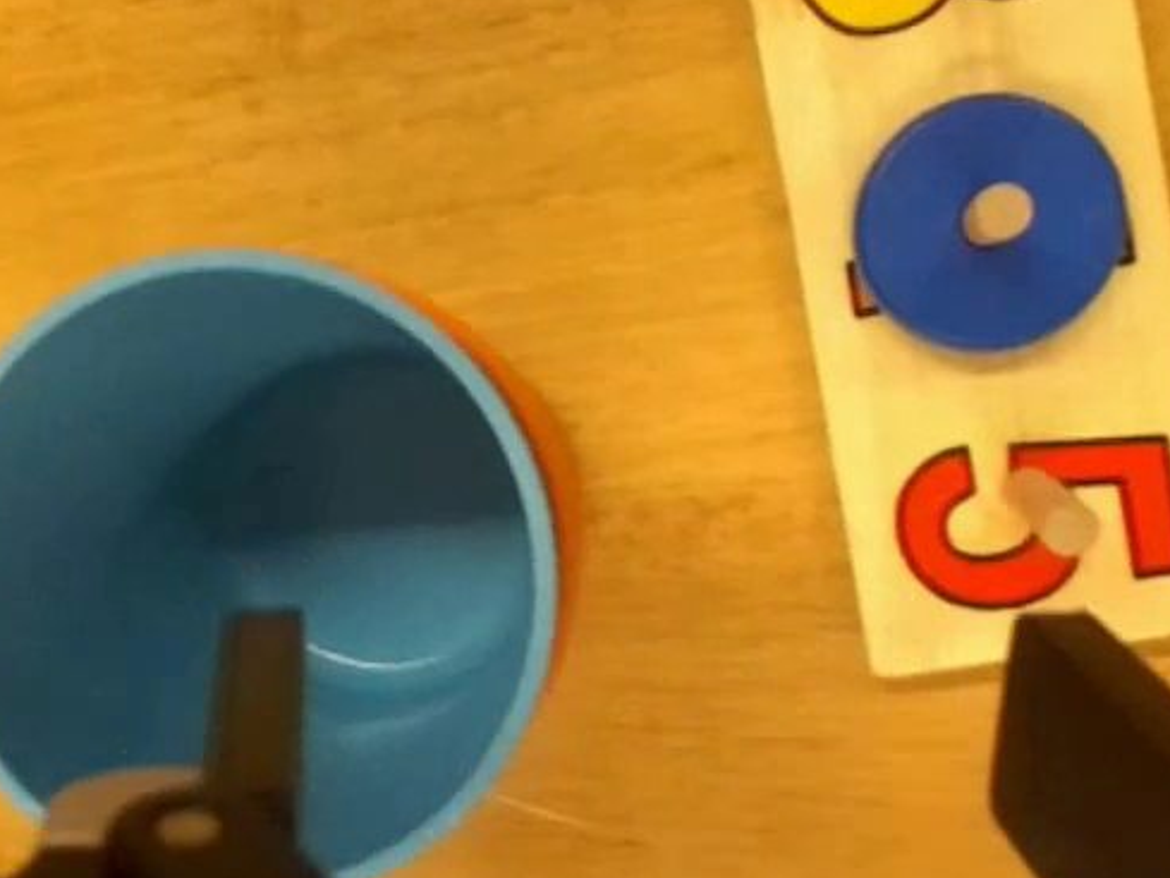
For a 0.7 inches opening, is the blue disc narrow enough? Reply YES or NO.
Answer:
NO
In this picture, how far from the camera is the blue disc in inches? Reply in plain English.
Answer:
Measured from the camera, the blue disc is 10.3 inches away.
